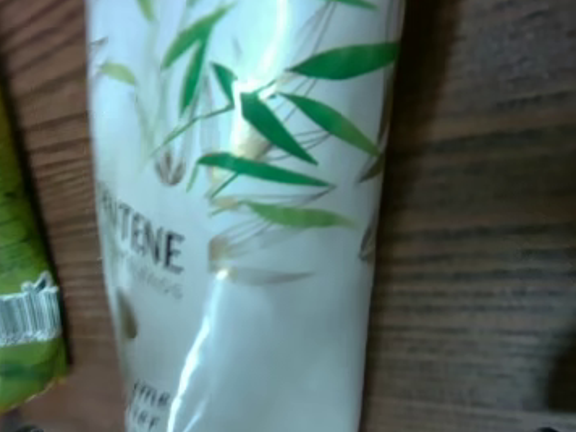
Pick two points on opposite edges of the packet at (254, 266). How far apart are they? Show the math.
Real size ≈ 4.5 cm
Opposite edges: (105, 266), (371, 266)
Apparent size = 371 - 105 = 266 px
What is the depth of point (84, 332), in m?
0.180
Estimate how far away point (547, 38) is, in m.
0.077
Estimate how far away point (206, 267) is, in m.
0.077
